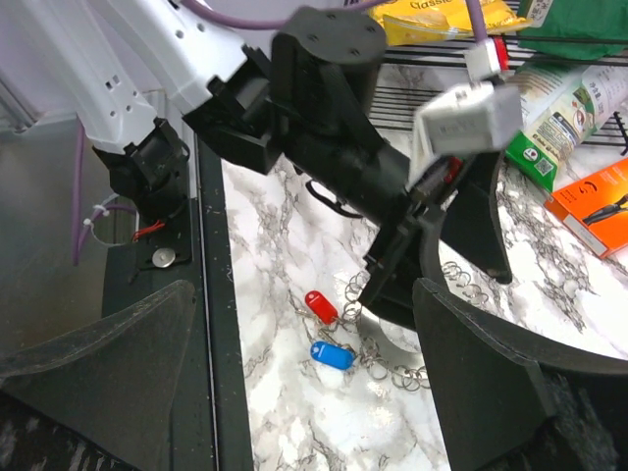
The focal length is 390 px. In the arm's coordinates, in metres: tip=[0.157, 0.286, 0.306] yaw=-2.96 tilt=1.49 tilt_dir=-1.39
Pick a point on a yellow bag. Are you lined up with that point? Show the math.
Yellow bag: pixel (415, 22)
Spot straight below the gripper: (319, 423)
Offset right in the image ≈ 0.127 m
Offset up in the image ≈ 0.409 m
Image right, in the arm's axes = (cos(yaw), sin(yaw)) = (cos(-2.96), sin(-2.96)) = (-0.984, -0.181)
Image up, in the arm's axes = (-sin(yaw), cos(yaw)) = (0.181, -0.984)
Move = offset right · image right + offset up · image up = 0.127 · (-0.984, -0.181) + 0.409 · (0.181, -0.984) = (-0.051, -0.425) m
New position = tip + move = (0.157, 0.286) + (-0.051, -0.425) = (0.106, -0.139) m
Length of the move = √((-0.051)² + (-0.425)²) = 0.428 m
Lined up (within 0.02 m)? 0.428 ≥ 0.02, so no
